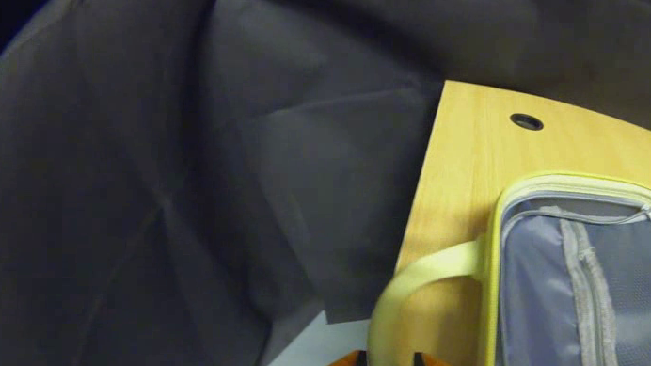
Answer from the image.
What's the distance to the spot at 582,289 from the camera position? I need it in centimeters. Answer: about 15 cm
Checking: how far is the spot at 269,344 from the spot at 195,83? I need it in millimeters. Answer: about 853 mm
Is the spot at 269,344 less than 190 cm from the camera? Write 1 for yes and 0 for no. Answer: 1
